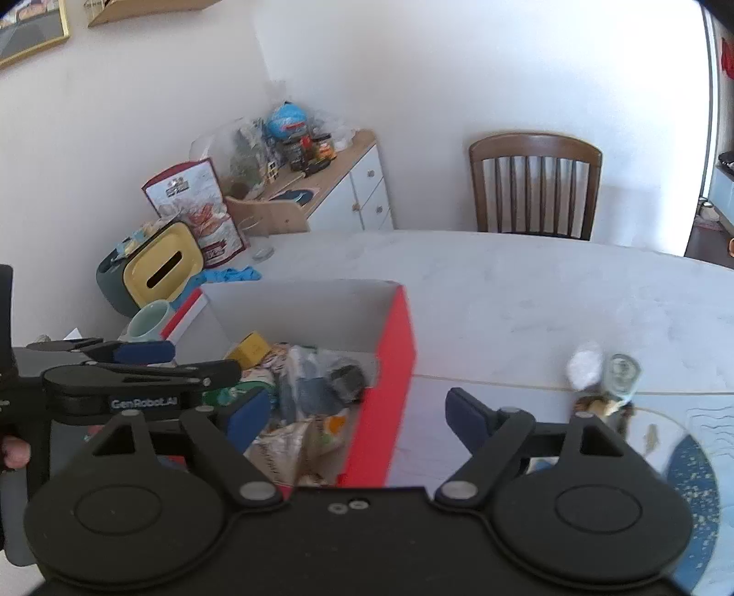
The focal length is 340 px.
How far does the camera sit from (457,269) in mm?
500

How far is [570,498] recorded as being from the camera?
0.048 metres

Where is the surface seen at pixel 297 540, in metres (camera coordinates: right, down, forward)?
(-0.010, 0.036, 0.045)

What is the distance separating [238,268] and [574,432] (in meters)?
0.670

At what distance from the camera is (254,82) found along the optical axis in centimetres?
96.1

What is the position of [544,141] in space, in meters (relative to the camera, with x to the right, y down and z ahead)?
(0.575, -0.532, 0.852)

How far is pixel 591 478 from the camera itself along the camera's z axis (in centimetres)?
5.2

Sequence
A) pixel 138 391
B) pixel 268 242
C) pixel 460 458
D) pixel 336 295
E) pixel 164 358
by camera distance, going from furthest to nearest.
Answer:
1. pixel 268 242
2. pixel 336 295
3. pixel 460 458
4. pixel 164 358
5. pixel 138 391

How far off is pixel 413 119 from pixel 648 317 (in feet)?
3.195

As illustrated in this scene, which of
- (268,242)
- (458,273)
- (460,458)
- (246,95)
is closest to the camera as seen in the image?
(460,458)

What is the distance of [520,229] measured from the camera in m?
1.099

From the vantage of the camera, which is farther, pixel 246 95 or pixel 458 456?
pixel 246 95

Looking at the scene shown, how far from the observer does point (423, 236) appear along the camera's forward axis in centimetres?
58.7

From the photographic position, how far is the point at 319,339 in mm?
425

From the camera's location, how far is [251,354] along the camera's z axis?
1.247 ft

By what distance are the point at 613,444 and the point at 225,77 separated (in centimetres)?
120.3

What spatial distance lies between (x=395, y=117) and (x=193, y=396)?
115.0 cm

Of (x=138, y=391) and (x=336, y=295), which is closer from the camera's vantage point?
(x=138, y=391)

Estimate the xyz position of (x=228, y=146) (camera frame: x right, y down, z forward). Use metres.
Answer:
(-0.352, -0.448, 0.796)

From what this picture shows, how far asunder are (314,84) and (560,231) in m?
1.017

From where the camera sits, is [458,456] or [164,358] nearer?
[164,358]

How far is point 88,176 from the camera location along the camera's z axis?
51.5 centimetres

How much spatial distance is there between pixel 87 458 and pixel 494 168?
45.95 inches
